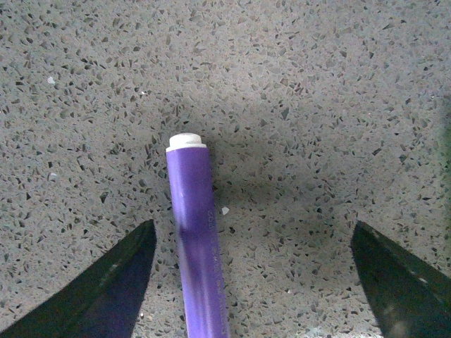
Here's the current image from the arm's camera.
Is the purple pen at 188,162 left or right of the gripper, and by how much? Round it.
left 2 cm
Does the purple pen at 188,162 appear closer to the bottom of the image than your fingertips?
no
